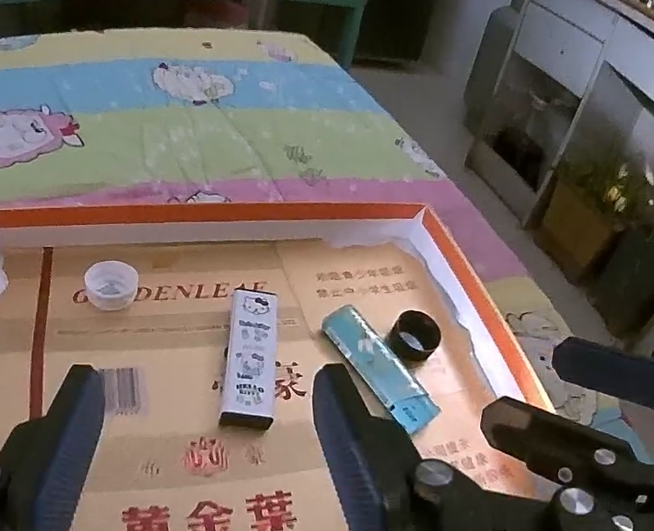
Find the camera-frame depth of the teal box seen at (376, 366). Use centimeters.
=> 27.0 centimetres
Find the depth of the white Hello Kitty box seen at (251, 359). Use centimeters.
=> 24.7 centimetres
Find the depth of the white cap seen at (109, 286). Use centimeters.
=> 26.1 centimetres
